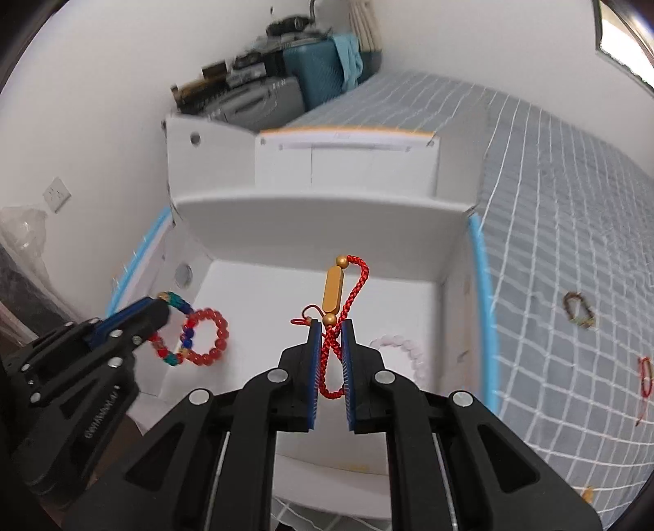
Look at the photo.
The box at column 327, row 221 lies at roughly 24.0 cm from the camera.
Between the spot at pixel column 442, row 202 and the gold bar at column 333, row 288, the one more in the foreground is the gold bar at column 333, row 288.
The distance between the lens and the spot at pixel column 232, row 284 is 31.9 cm.
From where the picture was taken, the spot at pixel column 255, row 156 is about 44.3 cm away.
Looking through the camera, the spot at pixel column 192, row 141 is about 27.4 cm away.
The distance of the gold bar at column 333, row 288 from the spot at pixel column 286, row 288 is about 18.2 cm.
From the lens, the spot at pixel column 286, row 288 is about 30.6 cm away.
